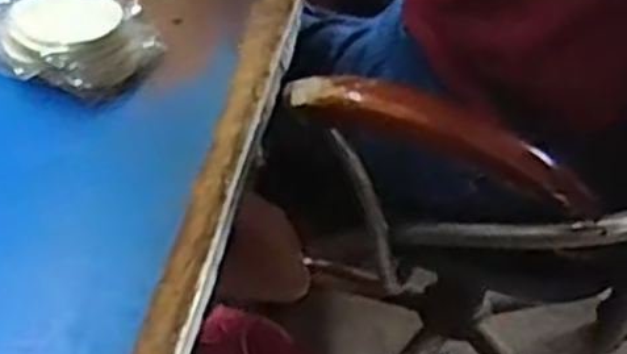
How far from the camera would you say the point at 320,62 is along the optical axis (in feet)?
2.838

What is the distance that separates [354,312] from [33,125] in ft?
2.482

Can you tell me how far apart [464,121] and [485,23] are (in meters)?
0.193

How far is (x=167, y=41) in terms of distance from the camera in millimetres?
716

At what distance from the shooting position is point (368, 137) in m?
0.863

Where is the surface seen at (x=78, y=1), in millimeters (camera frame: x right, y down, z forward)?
(-182, -135, 670)

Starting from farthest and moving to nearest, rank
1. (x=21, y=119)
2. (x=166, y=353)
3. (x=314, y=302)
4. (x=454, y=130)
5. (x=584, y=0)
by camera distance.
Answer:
1. (x=314, y=302)
2. (x=584, y=0)
3. (x=454, y=130)
4. (x=21, y=119)
5. (x=166, y=353)

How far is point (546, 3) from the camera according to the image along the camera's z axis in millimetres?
856

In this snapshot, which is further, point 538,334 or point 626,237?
point 538,334

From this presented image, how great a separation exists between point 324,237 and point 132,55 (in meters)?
0.397

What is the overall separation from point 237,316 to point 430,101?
64.7 centimetres

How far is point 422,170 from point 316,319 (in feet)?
1.637

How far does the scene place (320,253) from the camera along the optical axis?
1.034m

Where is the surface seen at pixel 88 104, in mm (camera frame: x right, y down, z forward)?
(-171, -55, 664)

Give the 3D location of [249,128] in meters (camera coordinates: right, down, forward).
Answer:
(-0.050, -0.038, 0.676)

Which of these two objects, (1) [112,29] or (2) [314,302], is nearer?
(1) [112,29]

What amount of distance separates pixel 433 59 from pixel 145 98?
320 mm

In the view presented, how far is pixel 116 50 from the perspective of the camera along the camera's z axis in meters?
0.668

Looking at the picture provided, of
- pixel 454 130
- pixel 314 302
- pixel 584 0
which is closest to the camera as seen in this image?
pixel 454 130

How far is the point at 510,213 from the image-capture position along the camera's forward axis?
0.830m

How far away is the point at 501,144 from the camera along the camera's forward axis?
0.719 meters

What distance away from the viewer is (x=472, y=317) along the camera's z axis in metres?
1.254

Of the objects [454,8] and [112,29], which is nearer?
[112,29]
